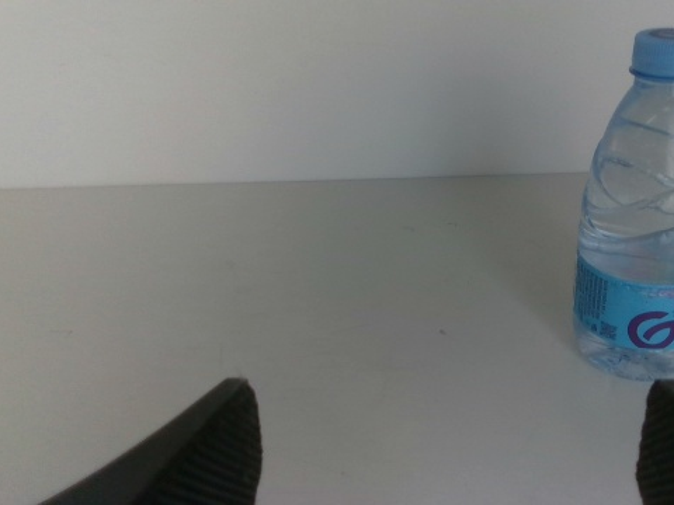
Lateral shift needed to align the end effector with the bottle? Roughly is fine. Say it as you would aloud.
ten centimetres to the right
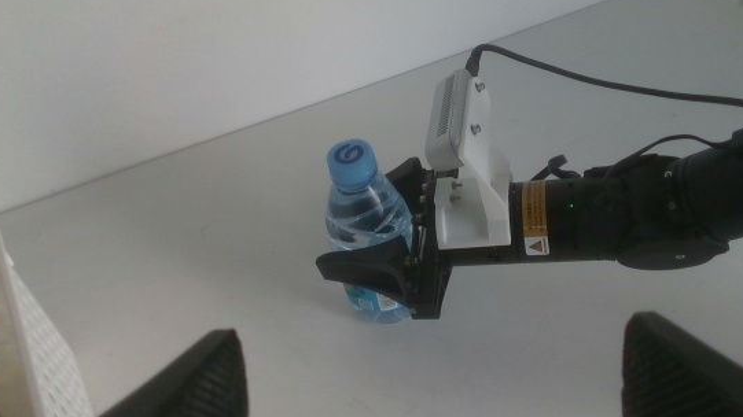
Lateral shift needed to align the end effector with the bottle at (367, 211)? Roughly is fine. Say it as you would aloud.
four centimetres to the left
